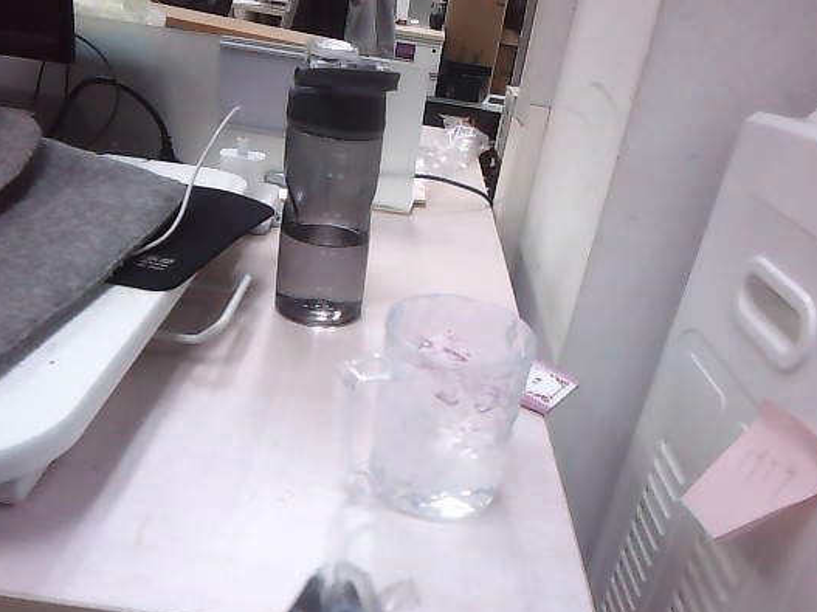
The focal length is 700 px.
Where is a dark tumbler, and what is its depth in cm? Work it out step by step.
Position in the image: (327, 199)
Edge pixels: (306, 324), (345, 69)
Apparent size = √((345 - 306)² + (324 - 69)²) = 258 px
Real size ≈ 19.1 cm
Distance from the camera = focal length · real size / apparent size = 700 · 19.1 / 258 = 51.8 cm
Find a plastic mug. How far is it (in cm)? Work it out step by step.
Position in the image: (447, 405)
Edge pixels: (399, 510), (455, 296)
Apparent size = √((455 - 399)² + (510 - 296)²) = 221 px
Real size ≈ 11.9 cm
Distance from the camera = focal length · real size / apparent size = 700 · 11.9 / 221 = 37.7 cm
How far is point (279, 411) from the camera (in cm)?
44.2
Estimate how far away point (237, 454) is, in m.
0.399
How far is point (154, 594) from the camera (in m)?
0.310
